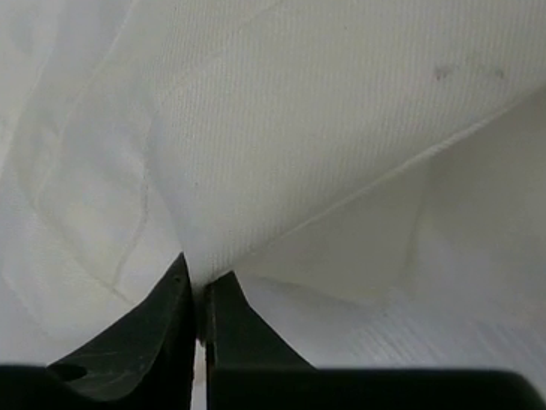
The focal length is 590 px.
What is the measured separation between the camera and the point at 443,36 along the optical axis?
141 millimetres

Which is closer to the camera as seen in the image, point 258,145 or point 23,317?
point 258,145

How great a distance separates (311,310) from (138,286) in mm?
66

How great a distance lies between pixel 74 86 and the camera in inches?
8.21

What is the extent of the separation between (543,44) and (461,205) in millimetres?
68

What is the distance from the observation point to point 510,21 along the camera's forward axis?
5.46 inches

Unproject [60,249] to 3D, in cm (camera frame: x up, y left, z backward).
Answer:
(-1.8, 8.5, -22.9)

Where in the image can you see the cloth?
[334,59]

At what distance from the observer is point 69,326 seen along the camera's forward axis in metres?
0.240

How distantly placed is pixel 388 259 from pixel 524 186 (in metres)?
0.050

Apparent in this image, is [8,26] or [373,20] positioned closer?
[373,20]

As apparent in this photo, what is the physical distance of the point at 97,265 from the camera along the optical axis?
0.727 ft

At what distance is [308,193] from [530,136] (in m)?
0.082

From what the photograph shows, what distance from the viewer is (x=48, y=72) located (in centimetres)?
21.5

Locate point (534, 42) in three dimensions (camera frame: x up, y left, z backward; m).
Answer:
(0.038, -0.061, -0.141)

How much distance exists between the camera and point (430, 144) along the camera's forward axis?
147 mm

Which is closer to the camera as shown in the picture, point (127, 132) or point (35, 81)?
point (127, 132)

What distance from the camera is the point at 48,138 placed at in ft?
0.718
